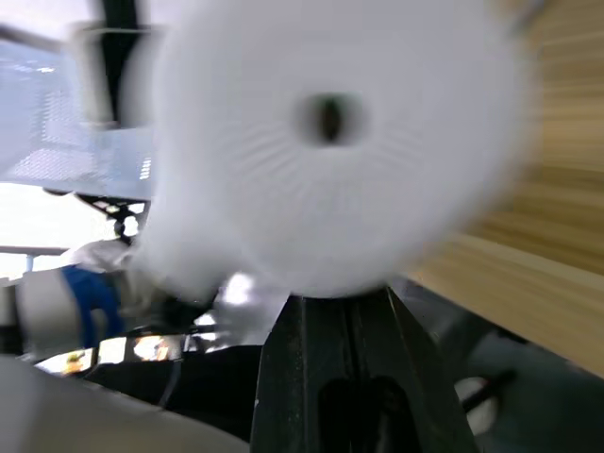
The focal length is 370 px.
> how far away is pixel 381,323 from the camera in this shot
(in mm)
approximately 66 mm
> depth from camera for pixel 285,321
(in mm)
approximately 69 mm
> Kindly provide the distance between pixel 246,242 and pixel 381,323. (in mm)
approximately 28 mm
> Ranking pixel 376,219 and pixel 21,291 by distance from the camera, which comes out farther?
pixel 21,291
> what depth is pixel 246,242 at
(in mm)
approximately 63 mm
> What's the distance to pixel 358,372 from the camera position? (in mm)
approximately 60 mm
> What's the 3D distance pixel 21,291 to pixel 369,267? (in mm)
approximately 276 mm
